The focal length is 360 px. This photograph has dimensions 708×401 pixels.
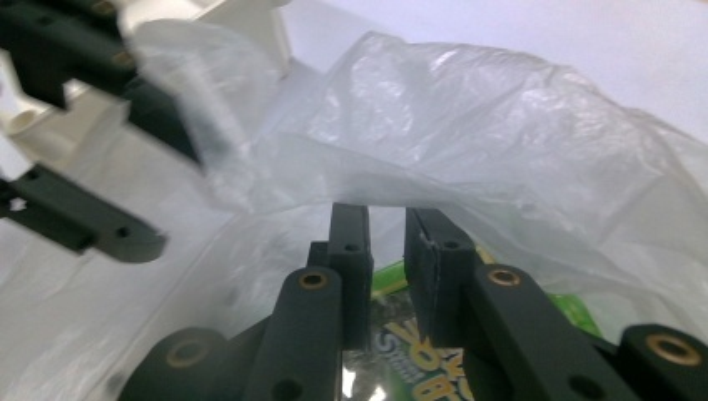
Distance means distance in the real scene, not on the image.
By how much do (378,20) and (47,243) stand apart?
12.03 inches

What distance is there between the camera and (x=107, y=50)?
12.5 centimetres

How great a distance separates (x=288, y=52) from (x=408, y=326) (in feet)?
0.778

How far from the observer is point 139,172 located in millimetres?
245

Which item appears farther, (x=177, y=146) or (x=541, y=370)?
(x=177, y=146)

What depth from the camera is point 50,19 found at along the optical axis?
0.120 meters

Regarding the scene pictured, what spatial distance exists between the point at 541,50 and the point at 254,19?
0.205m

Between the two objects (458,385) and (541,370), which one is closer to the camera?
(541,370)

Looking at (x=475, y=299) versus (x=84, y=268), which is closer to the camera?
(x=475, y=299)

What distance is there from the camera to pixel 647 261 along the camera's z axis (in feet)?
0.478

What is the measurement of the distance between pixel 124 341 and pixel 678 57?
1.214ft

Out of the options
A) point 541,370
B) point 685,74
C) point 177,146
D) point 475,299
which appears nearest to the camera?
point 541,370

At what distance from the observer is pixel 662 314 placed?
133 millimetres

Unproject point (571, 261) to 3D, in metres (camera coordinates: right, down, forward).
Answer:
(0.089, 0.025, 0.148)

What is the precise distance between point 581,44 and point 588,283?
183 millimetres

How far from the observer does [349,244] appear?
7.8 cm

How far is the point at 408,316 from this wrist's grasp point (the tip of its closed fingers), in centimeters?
6.5

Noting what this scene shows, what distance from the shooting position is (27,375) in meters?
0.205

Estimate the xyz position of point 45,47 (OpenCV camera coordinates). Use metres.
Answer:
(-0.103, -0.051, 0.121)

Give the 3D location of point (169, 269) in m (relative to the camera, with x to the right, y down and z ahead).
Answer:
(-0.112, 0.042, 0.220)

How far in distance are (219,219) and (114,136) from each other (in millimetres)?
87

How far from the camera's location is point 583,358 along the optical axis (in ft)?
0.156

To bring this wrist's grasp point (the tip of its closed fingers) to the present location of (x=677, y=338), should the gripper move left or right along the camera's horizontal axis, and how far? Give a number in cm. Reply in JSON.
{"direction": "right", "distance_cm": 3.9}

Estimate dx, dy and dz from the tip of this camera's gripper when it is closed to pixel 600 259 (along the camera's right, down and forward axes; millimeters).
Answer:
(92, 18, 35)

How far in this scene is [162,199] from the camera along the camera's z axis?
0.246 m

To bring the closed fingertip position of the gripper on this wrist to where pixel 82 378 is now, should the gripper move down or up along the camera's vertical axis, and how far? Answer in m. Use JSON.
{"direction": "down", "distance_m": 0.090}

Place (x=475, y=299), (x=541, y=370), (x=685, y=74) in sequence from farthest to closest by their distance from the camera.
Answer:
(x=685, y=74) → (x=475, y=299) → (x=541, y=370)
